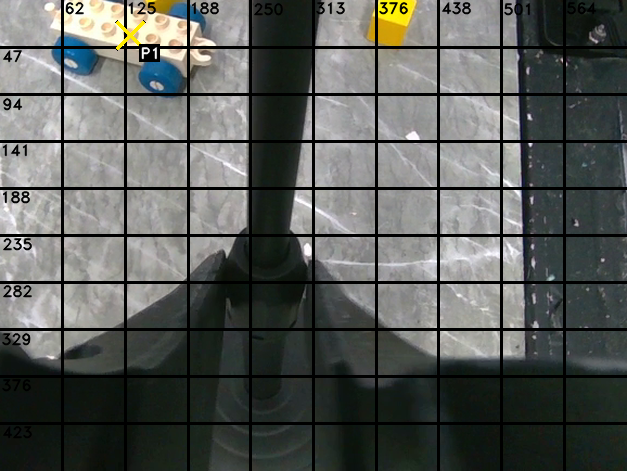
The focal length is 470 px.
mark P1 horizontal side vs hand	left
